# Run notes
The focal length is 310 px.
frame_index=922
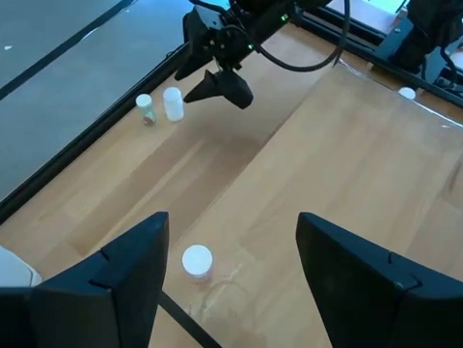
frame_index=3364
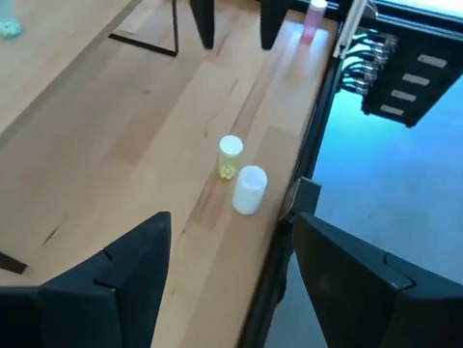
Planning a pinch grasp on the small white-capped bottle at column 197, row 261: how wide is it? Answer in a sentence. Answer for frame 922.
A grasp on the small white-capped bottle at column 197, row 261 requires a jaw opening of about 27 millimetres.
